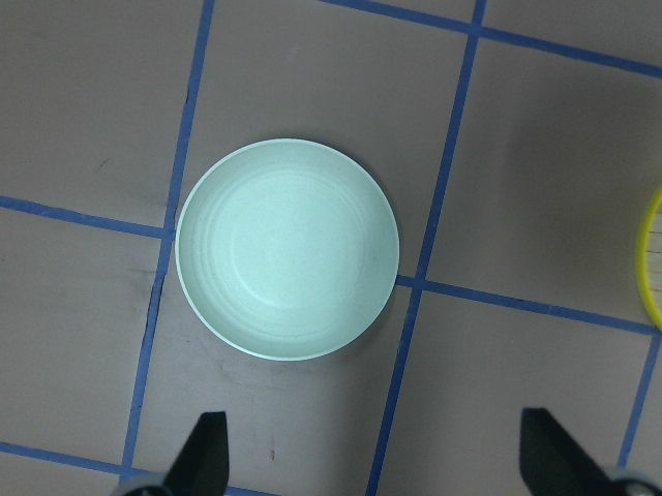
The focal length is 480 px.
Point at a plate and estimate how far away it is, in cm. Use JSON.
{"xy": [288, 245], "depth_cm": 45.3}
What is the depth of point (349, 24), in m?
0.437
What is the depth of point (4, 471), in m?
0.472
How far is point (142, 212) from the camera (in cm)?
45.1
